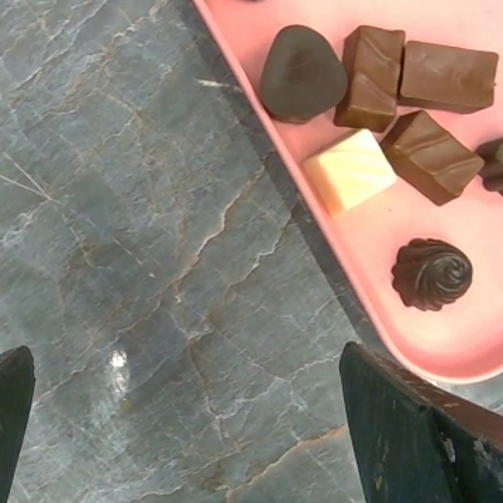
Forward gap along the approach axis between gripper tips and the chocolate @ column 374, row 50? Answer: 118 mm.
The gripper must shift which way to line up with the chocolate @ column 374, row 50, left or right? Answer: Right.
